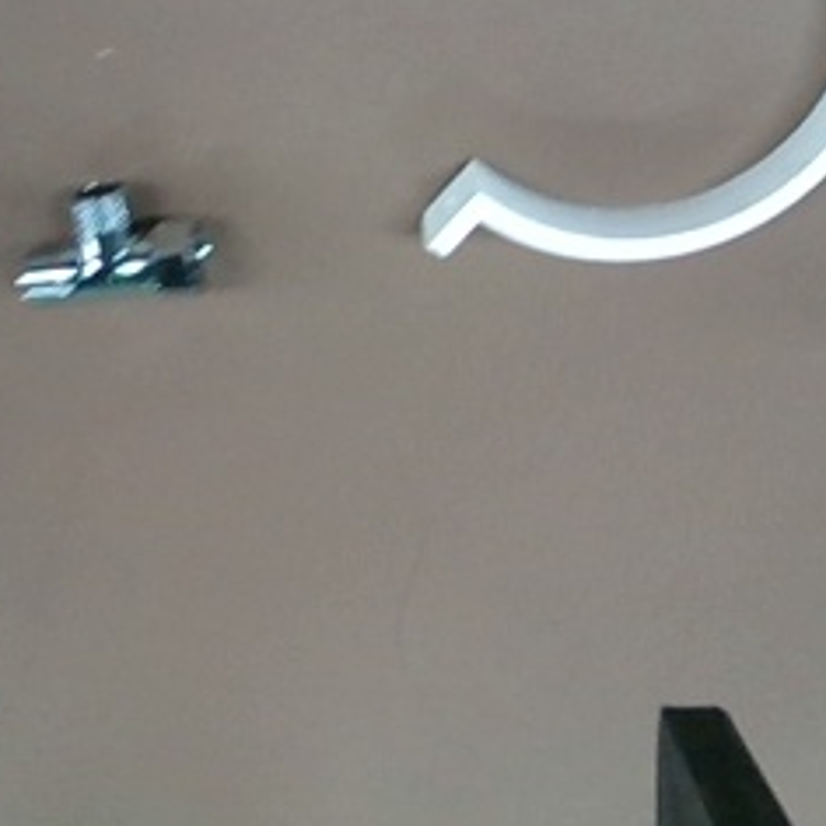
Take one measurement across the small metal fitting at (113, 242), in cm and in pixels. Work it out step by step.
Physical size ≈ 3.4 cm
Opposite edges: (109, 182), (116, 287)
Apparent size = √((116 − 109)² + (287 − 182)²) = 105 px
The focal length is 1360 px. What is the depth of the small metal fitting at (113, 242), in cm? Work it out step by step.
Distance = focal length × physical size ÷ apparent size = 1360 × 3.4 ÷ 105 = 44.0 cm
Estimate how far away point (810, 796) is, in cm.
53.1
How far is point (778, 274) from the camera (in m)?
0.449
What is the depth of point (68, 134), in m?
0.433
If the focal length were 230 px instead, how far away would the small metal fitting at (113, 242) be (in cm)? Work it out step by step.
Distance = focal length × physical size ÷ apparent size = 230 × 3.4 ÷ 105 = 7.4 cm
